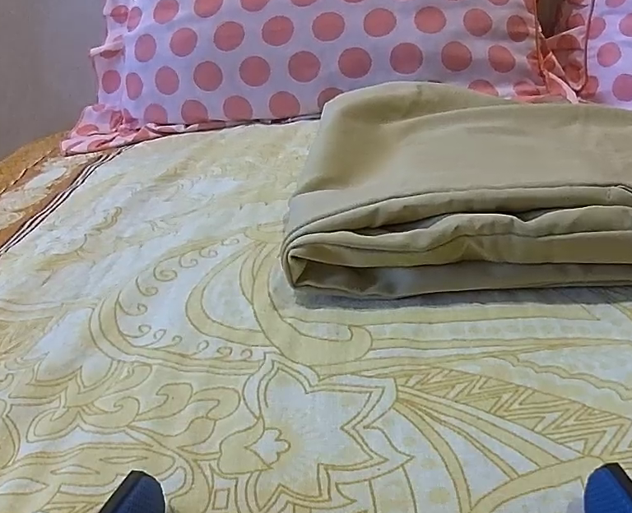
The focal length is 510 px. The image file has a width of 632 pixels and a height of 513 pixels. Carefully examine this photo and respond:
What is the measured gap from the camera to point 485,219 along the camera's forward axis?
165 millimetres

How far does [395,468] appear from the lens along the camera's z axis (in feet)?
0.370

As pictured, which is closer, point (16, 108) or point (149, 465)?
point (149, 465)

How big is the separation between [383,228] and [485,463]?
0.091m

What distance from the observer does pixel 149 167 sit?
353 mm

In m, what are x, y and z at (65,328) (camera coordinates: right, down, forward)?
(-0.098, 0.025, 0.180)

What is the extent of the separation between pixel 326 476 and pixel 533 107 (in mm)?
297

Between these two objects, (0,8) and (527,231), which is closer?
(527,231)

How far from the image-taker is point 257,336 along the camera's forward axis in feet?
0.541

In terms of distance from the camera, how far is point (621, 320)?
15.4 centimetres

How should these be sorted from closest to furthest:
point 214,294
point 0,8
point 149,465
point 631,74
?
point 149,465 < point 214,294 < point 631,74 < point 0,8

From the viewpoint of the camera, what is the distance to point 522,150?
261mm

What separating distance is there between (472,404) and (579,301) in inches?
2.76

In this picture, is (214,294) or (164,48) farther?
(164,48)

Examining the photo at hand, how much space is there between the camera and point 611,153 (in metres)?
0.268

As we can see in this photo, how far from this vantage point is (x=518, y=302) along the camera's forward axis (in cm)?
16.9

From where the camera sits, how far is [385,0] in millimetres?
403

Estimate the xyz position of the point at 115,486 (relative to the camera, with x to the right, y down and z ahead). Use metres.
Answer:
(-0.053, 0.056, 0.113)

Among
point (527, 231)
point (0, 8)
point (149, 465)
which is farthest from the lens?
point (0, 8)

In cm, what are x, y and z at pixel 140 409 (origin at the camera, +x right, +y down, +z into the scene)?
(-5.2, 4.3, 13.8)
